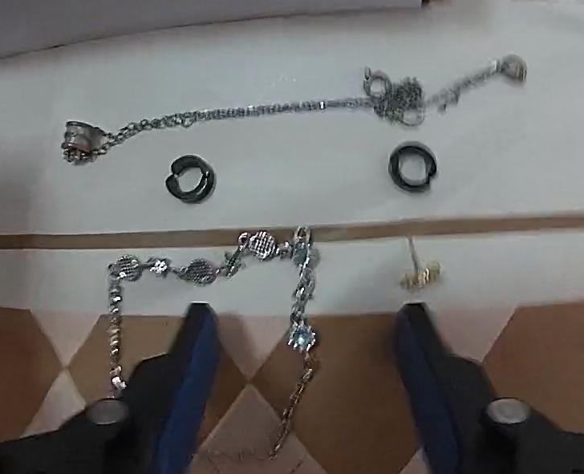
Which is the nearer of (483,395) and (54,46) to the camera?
(483,395)

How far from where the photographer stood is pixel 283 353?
13.0 cm

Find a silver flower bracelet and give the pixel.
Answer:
[229,268]

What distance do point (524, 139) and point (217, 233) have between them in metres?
0.092

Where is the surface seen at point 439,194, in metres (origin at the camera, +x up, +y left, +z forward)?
(0.011, -0.040, 0.131)

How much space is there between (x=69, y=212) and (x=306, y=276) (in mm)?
78

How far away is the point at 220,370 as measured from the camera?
0.434ft

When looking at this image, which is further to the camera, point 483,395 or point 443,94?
point 443,94

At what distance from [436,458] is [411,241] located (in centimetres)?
6.4

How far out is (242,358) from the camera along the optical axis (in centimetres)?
13.2

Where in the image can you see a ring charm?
(294, 107)

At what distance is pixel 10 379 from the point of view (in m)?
0.142

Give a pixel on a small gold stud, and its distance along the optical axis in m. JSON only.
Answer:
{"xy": [422, 276], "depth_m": 0.128}

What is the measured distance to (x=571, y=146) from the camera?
0.126 meters

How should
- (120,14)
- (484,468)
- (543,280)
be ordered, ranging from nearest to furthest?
(484,468) → (543,280) → (120,14)

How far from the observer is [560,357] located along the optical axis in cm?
11.9

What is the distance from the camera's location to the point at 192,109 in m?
0.145

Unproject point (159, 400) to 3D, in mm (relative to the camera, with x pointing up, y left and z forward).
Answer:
(-31, 25, 86)

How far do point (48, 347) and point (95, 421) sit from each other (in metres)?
0.078

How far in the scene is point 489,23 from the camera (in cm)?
13.5
